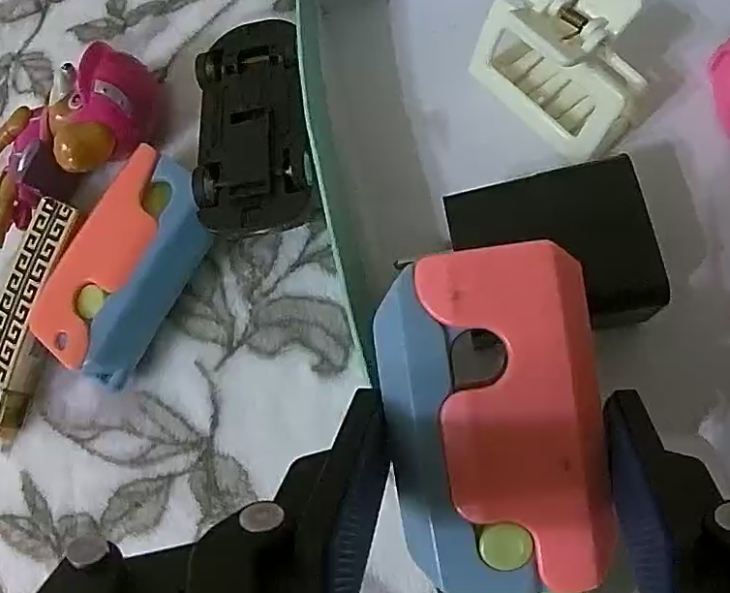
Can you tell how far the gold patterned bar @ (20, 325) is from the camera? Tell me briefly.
17.4 cm, roughly.
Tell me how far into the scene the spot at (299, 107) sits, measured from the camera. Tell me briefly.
16.8 cm or so.
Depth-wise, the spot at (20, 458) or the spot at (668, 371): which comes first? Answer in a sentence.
That would be the spot at (668, 371).
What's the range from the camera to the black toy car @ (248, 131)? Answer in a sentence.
I'd estimate 16.7 cm.
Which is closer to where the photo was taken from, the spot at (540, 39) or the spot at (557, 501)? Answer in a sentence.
The spot at (557, 501) is nearer the lens.
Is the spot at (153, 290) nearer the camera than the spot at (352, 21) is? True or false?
True.
